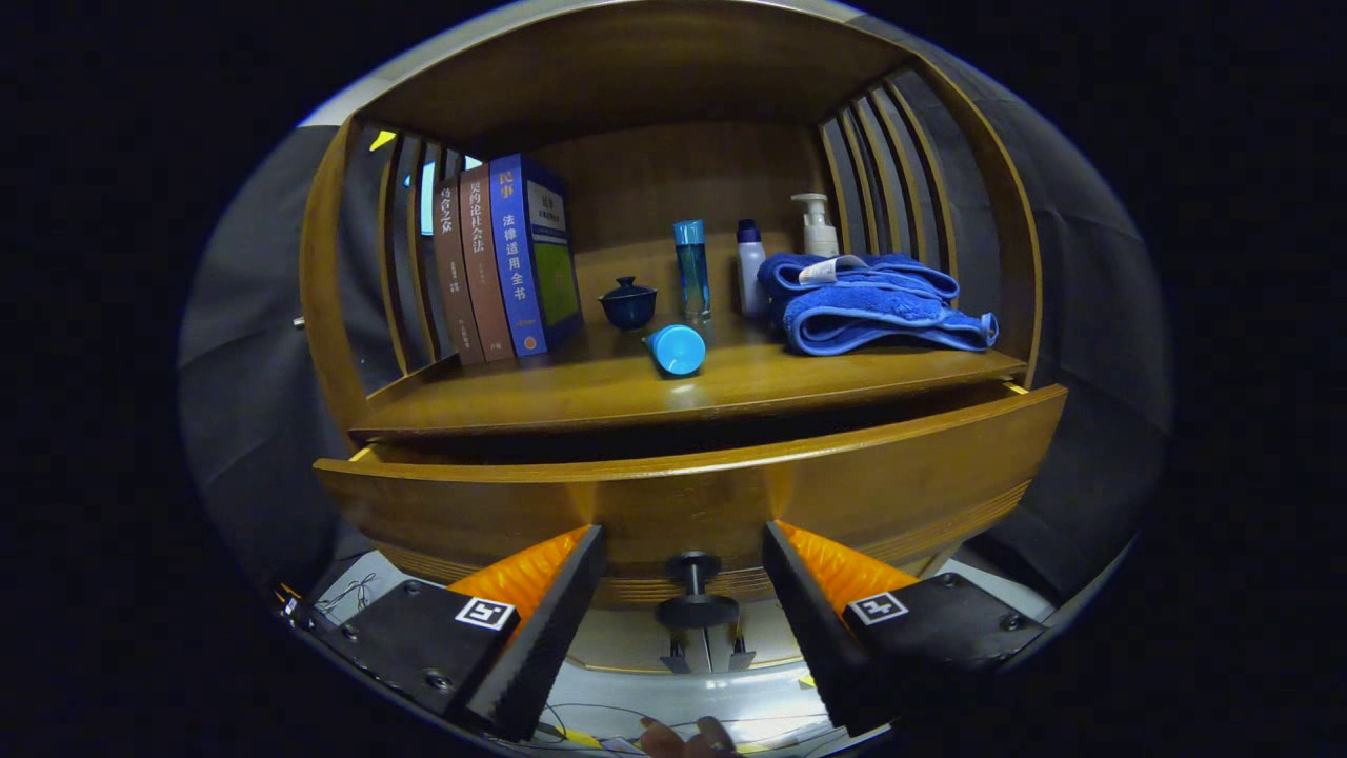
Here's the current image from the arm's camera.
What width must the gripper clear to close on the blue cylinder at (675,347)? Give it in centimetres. 3.2 cm
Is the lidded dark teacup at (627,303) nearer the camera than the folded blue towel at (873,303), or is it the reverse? the folded blue towel
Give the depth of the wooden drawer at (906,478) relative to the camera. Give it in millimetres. 125 mm
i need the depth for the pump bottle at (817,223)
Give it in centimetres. 37.5 cm
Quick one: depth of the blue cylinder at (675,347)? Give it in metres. 0.207 m
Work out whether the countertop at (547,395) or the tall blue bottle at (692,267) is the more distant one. the tall blue bottle
